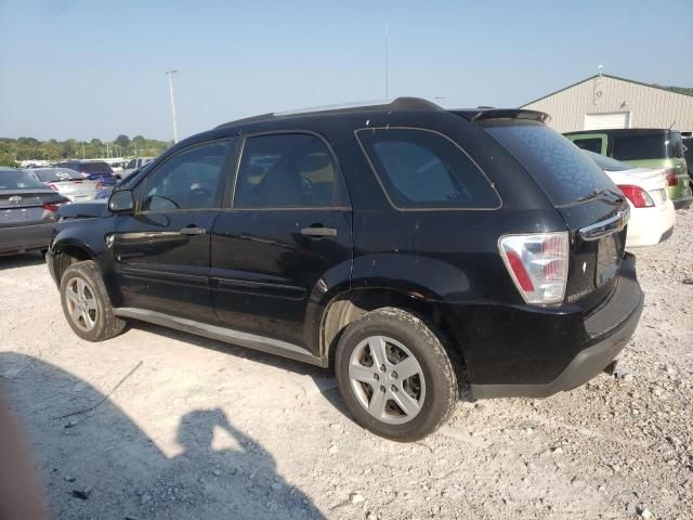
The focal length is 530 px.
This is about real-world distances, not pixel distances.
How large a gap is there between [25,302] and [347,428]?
463 centimetres

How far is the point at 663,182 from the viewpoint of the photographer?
5984mm

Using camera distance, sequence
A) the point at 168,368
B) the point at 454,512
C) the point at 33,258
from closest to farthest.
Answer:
the point at 454,512, the point at 168,368, the point at 33,258

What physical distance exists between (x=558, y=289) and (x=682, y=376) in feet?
5.69

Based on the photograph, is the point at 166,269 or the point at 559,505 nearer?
the point at 559,505

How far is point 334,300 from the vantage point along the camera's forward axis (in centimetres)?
300

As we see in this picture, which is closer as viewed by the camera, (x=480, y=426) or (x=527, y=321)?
(x=527, y=321)

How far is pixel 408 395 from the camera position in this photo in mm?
2807

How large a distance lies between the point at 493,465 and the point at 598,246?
123cm

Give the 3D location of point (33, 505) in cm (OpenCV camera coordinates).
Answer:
(-141, 110, 238)

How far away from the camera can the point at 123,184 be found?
14.2 feet

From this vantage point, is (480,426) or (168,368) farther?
(168,368)

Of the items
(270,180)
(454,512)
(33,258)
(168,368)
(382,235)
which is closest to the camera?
(454,512)

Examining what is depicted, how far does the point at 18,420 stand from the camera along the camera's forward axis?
3.29 metres

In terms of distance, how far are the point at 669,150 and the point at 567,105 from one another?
1155 inches

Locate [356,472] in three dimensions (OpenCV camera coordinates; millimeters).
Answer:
(52, 1078, 2674)

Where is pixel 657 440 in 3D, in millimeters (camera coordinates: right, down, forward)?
(1654, 958, 2803)

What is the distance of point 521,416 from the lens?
10.3ft

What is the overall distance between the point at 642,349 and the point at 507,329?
81.2 inches

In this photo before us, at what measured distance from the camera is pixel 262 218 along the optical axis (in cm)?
327

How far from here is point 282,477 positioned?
2.65m

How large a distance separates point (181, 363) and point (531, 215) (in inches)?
112

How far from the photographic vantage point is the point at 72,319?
185 inches
